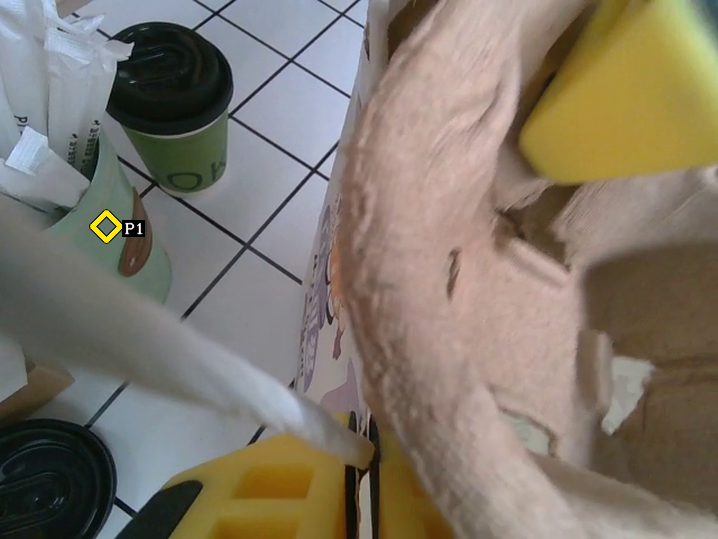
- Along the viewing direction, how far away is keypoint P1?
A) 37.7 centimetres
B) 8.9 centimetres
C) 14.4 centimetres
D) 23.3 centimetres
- D)
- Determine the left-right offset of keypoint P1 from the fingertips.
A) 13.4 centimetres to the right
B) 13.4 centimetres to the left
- B)
